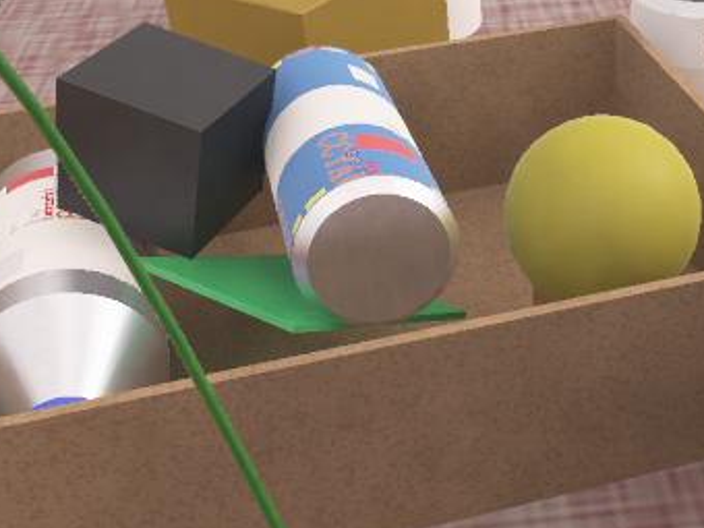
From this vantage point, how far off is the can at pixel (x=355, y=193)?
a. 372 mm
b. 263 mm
a.
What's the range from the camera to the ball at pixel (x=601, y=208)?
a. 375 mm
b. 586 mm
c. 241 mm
a.
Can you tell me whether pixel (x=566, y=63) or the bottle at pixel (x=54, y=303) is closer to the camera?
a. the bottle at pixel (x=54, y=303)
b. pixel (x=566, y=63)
a.
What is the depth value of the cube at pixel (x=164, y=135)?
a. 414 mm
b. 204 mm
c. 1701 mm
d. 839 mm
a.
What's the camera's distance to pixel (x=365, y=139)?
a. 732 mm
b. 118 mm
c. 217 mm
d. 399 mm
d.
